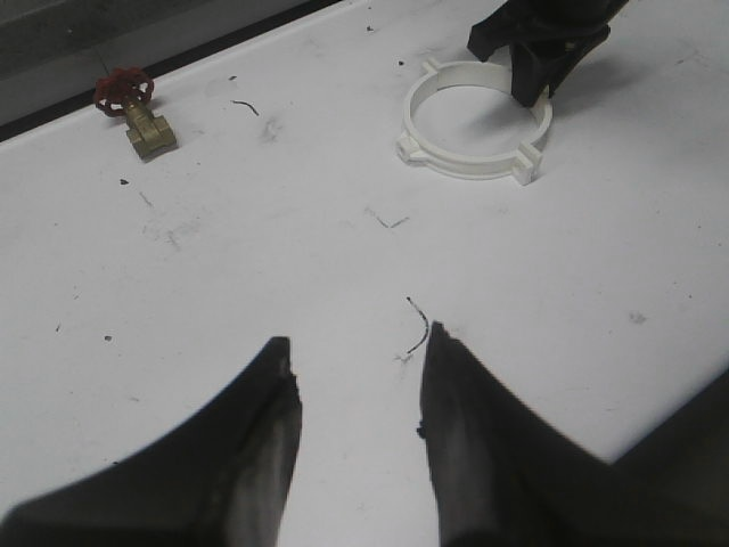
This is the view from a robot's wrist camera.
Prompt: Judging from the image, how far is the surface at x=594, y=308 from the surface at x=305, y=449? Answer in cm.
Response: Close to 20.2 cm.

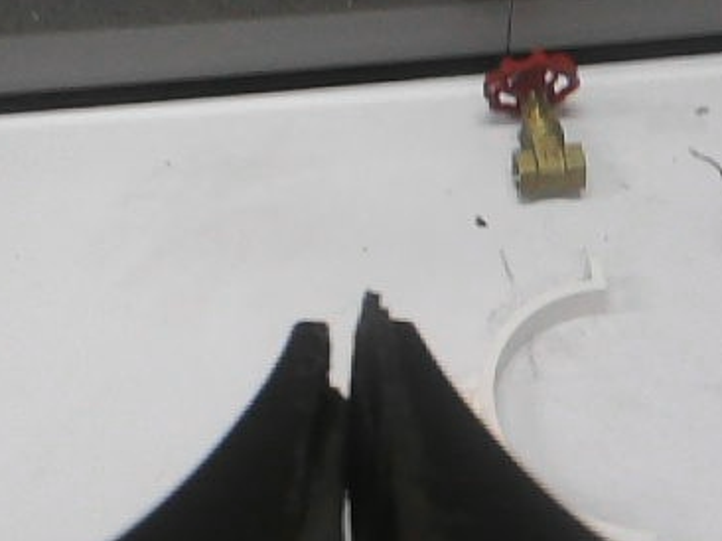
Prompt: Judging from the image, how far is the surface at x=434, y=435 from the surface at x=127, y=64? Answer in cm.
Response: Close to 49.0 cm.

